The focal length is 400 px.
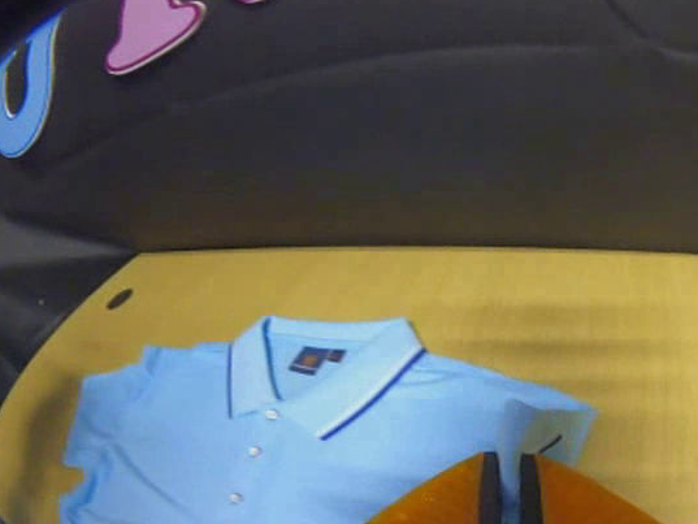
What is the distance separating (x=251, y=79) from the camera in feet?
0.93

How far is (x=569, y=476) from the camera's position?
0.310 feet

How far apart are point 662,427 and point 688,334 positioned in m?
0.10

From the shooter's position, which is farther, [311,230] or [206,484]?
[311,230]

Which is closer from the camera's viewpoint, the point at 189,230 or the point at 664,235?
the point at 664,235

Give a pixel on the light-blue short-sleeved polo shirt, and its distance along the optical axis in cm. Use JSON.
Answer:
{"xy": [245, 467], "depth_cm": 24.6}

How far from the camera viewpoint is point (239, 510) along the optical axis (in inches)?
8.52

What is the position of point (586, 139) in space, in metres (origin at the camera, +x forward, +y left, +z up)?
(0.234, -0.159, 0.109)

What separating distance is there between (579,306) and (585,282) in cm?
3.5

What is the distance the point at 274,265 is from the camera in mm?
489

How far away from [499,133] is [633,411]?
24.3 centimetres

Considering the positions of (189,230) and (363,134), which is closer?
(363,134)

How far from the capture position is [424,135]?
0.955ft

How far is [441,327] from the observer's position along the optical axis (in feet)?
1.01

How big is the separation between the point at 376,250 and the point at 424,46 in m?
0.27

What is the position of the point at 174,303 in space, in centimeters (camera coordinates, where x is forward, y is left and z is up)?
(50.8, 26.1, -5.1)

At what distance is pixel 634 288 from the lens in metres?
0.27

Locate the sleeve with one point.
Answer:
[545,428]

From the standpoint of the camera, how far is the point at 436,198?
351 millimetres
